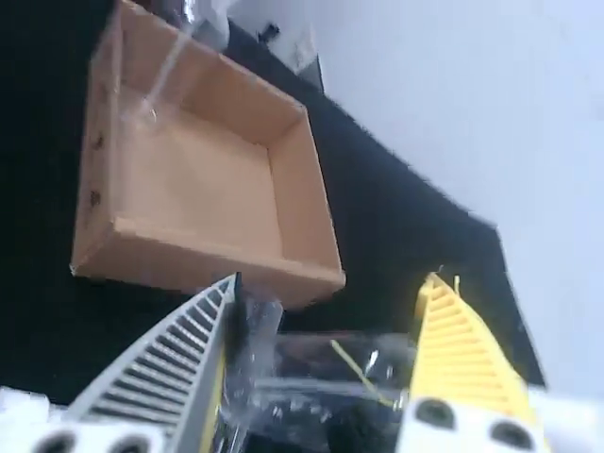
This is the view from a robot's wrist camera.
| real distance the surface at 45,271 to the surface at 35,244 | 0.6 inches. |
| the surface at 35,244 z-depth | 8.6 inches. |
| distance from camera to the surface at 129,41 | 11.0 inches. |
